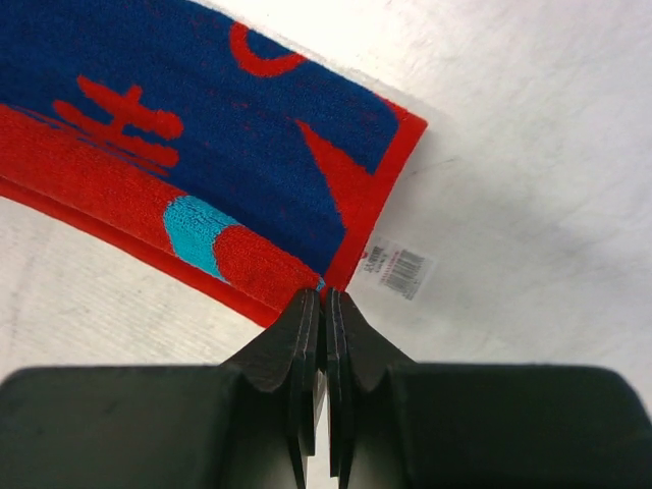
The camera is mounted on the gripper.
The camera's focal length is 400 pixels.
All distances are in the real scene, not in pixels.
Point (406, 105) to point (114, 60), how far? Reply in plain English.
Estimated: 13.9 centimetres.
How far back from the lens is point (417, 356)? Reply in plain English.
Looks like 22.8 centimetres.
Work out how far point (395, 59) is from point (504, 207). Reply in plain English.
Straight line: 9.0 centimetres.
Where along the depth axis is point (395, 59), counting from the camera? Reply in plain English.
Close to 18.7 centimetres.
From the viewpoint of this shot, is point (249, 110) under 9 centimetres away? Answer yes or no.
no
Depth estimate for point (406, 105), please. Reply in plain English.
Roughly 19.2 centimetres.
camera to point (114, 60) distance pls
Reply in plain English.
Point (114, 60) sits about 18.4 centimetres away.
